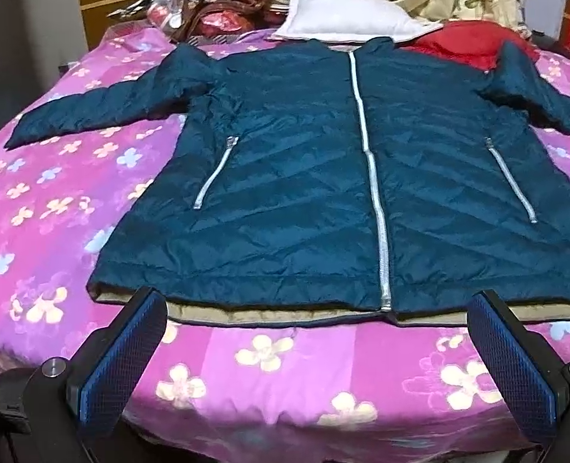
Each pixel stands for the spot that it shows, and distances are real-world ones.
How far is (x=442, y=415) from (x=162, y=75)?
64.1 centimetres

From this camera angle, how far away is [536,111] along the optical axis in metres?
0.49

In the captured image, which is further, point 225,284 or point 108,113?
point 108,113

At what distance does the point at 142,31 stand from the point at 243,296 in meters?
0.99

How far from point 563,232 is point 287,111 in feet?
1.27

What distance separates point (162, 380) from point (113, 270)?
0.10 metres

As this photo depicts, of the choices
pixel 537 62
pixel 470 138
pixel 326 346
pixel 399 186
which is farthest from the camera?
pixel 537 62

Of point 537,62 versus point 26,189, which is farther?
point 537,62

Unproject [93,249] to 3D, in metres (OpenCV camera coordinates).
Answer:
(-0.207, 0.023, 0.353)

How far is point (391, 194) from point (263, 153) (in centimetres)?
16.1

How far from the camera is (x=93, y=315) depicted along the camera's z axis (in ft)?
0.96

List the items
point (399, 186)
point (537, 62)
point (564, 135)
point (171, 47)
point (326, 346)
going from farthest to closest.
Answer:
point (171, 47), point (537, 62), point (564, 135), point (399, 186), point (326, 346)

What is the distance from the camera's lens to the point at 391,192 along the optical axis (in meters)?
0.35

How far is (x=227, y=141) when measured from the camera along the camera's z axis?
45.8 cm

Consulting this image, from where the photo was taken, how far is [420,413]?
226 millimetres

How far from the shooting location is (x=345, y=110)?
50.3 centimetres

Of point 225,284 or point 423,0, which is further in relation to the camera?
point 423,0

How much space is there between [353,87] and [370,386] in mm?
496

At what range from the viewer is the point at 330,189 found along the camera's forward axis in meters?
0.36

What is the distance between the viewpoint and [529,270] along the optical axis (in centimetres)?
26.8

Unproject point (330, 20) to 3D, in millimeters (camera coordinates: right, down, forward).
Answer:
(111, -542, 818)

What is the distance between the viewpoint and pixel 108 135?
0.54 metres

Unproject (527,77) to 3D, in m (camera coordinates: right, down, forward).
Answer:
(0.430, -0.267, 0.498)
